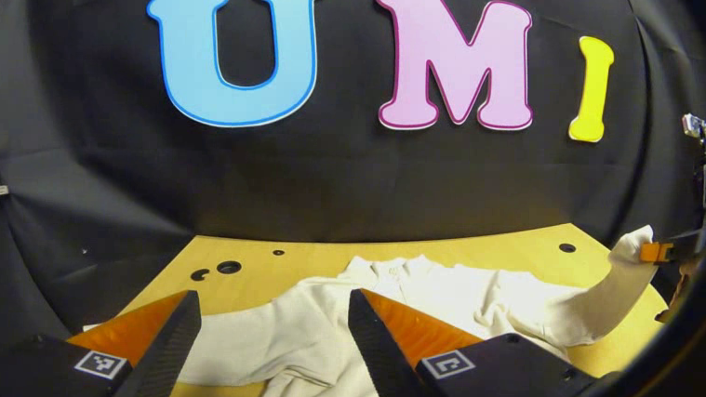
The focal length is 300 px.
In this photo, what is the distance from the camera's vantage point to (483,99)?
532mm

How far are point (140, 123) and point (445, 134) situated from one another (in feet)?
2.086

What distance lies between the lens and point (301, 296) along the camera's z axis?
1.730 feet

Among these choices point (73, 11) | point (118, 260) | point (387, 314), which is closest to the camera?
point (387, 314)

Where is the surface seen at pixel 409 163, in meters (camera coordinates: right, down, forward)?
(0.119, -0.079, 0.604)

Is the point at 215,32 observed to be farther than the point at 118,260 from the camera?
No

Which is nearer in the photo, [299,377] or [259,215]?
[299,377]

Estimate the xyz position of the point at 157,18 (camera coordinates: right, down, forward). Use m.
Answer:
(-0.347, -0.385, 0.369)

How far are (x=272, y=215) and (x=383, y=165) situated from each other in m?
0.280

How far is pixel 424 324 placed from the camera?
0.394 ft

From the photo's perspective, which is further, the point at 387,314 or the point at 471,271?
the point at 471,271

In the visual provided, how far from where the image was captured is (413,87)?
50.5cm

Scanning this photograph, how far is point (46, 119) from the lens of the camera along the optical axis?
0.394 meters

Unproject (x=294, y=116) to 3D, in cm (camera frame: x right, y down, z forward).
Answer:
(-10.5, -17.2, 52.3)

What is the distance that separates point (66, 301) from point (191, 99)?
70.1 cm

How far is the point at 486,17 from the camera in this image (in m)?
0.449

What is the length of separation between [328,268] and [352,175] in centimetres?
23.7

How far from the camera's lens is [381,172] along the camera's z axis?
2.006 feet

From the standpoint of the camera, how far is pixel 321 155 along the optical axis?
0.577m

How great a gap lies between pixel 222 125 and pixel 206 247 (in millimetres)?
376

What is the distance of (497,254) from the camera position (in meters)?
0.693

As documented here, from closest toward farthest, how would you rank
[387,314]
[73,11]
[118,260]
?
[387,314] < [73,11] < [118,260]

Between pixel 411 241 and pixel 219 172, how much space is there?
0.497 m
